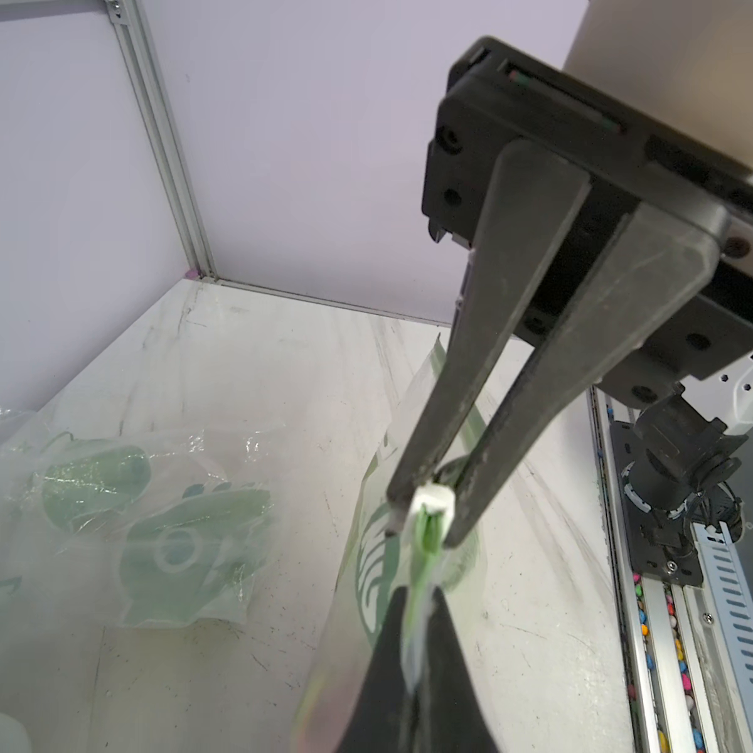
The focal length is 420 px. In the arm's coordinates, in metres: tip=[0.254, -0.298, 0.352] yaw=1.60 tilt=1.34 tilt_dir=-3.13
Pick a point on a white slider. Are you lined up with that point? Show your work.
White slider: pixel (432, 504)
Where the gripper would land if it went straight down: (421, 611)
Error right in the picture ≈ 0.001 m
Error up in the picture ≈ 0.013 m
Picture right, in the arm's axes = (cos(yaw), sin(yaw)) = (cos(1.60), sin(1.60)) = (-0.029, 1.000)
Picture up, in the arm's axes = (-sin(yaw), cos(yaw)) = (-1.000, -0.029)
Move = error right · picture right + error up · picture up = 0.001 · (-0.029, 1.000) + 0.013 · (-1.000, -0.029) = (-0.013, 0.001) m
Target = tip + move = (0.254, -0.298) + (-0.013, 0.001) = (0.241, -0.297) m
Distance to move = √((-0.013)² + 0.001²) = 0.013 m
Lined up (within 0.02 m)? 0.013 < 0.02, so yes
